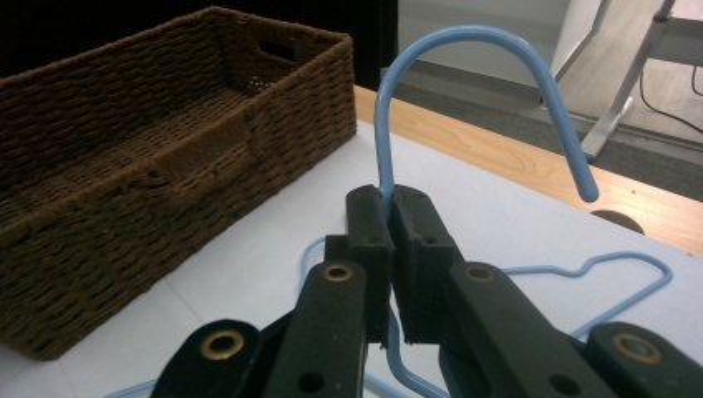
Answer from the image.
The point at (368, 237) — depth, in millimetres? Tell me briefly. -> 80 millimeters from the camera.
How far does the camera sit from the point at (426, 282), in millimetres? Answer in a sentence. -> It's 77 millimeters away.
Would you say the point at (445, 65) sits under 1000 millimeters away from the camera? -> no
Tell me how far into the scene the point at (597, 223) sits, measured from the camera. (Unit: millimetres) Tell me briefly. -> 327 millimeters.
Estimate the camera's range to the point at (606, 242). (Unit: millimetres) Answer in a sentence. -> It's roughly 311 millimeters from the lens.
